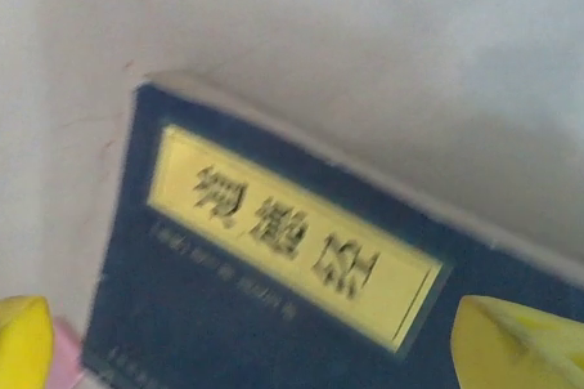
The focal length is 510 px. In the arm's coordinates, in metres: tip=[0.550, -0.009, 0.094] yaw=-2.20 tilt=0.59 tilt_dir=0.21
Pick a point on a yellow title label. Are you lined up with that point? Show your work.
Yellow title label: pixel (293, 251)
Going straight down, the gripper lands at: (337, 246)
Offset right in the picture ≈ -0.014 m
Offset up in the picture ≈ -0.003 m
Picture right, in the arm's axes = (cos(yaw), sin(yaw)) = (cos(-2.20), sin(-2.20)) = (-0.589, -0.808)
Picture up, in the arm's axes = (-sin(yaw), cos(yaw)) = (0.808, -0.589)
Move = offset right × picture right + offset up × picture up = -0.014 × (-0.589, -0.808) + (-0.003) × (0.808, -0.589) = (0.006, 0.013) m
New position = tip + move = (0.550, -0.009) + (0.006, 0.013) = (0.556, 0.004) m
Distance to move = √(0.006² + 0.013²) = 0.014 m
Lined up (within 0.02 m)? 0.014 < 0.02, so yes
